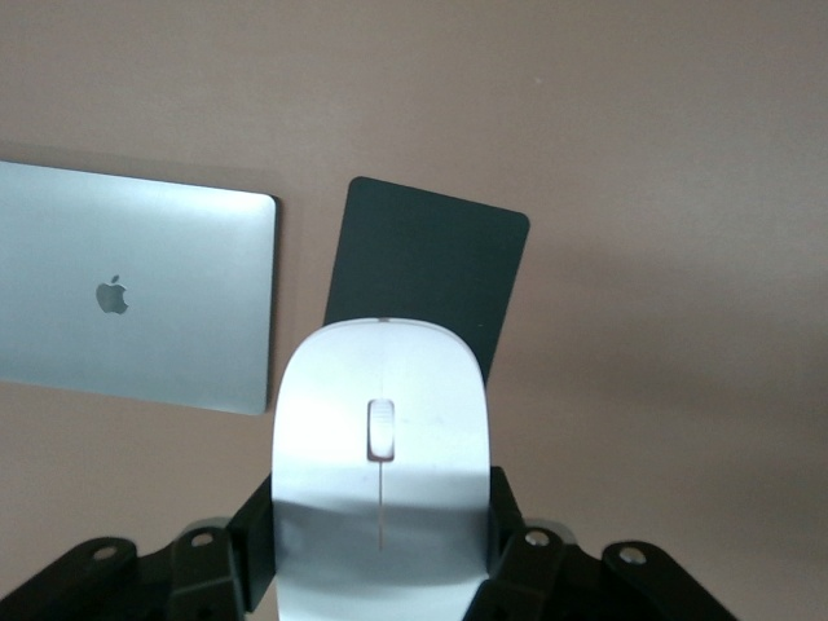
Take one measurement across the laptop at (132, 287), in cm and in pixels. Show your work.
Actual span: about 21.2 cm
Opposite edges: (119, 394), (146, 180)
Span in pixels = sqrt((146 - 119)^2 + (394 - 180)^2) = 216 px
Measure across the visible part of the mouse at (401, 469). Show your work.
Actual span: about 5.7 cm
Opposite edges: (272, 469), (489, 469)
Span in pixels = 489 - 272 = 217 px
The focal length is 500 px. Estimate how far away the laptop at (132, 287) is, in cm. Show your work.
Distance = focal length * actual span / span in pixels = 500 * 21.2 / 216 = 49.1 cm
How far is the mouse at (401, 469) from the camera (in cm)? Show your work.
Distance = focal length * actual span / span in pixels = 500 * 5.7 / 217 = 13.1 cm
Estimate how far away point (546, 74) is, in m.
0.418
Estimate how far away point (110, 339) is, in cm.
47.9
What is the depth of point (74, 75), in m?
0.432
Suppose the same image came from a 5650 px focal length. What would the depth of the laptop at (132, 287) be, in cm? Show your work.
Distance = focal length * actual span / span in pixels = 5650 * 21.2 / 216 = 554.5 cm
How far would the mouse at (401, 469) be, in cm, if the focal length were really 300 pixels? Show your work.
Distance = focal length * actual span / span in pixels = 300 * 5.7 / 217 = 7.9 cm
